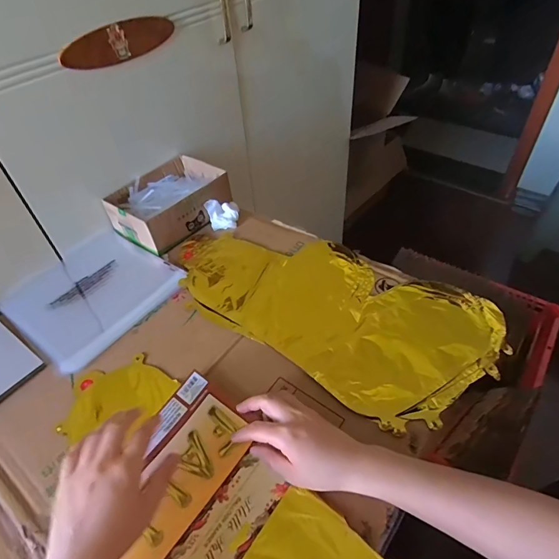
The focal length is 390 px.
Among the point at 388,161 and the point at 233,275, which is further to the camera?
the point at 388,161

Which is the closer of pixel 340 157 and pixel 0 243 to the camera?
pixel 0 243

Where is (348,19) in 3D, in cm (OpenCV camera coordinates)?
(18.8, -70.9, 104.3)

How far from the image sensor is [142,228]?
0.602m

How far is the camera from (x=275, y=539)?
0.357 meters

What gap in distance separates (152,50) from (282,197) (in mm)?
900

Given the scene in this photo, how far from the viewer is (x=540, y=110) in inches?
62.23

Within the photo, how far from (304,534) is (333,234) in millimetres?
1234

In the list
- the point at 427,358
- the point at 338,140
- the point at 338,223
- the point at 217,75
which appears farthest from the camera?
the point at 338,223

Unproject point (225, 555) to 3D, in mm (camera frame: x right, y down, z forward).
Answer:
(-48, 248, 349)

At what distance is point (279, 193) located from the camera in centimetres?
150.5

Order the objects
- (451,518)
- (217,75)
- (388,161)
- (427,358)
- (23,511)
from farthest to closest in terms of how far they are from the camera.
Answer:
1. (388,161)
2. (217,75)
3. (427,358)
4. (23,511)
5. (451,518)

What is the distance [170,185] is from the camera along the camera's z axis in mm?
704

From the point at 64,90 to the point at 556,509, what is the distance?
2.601 feet

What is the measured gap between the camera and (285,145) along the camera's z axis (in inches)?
55.44

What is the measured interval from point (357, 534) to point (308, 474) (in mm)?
69

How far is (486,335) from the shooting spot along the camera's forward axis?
1.601 feet

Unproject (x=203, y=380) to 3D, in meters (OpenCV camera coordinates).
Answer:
(-0.090, 0.119, 0.456)

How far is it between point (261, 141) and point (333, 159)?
0.283 m

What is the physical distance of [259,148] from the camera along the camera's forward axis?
4.717ft

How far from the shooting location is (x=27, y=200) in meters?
0.588

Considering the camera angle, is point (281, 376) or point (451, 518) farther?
point (281, 376)

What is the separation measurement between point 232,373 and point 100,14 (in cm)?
57.6
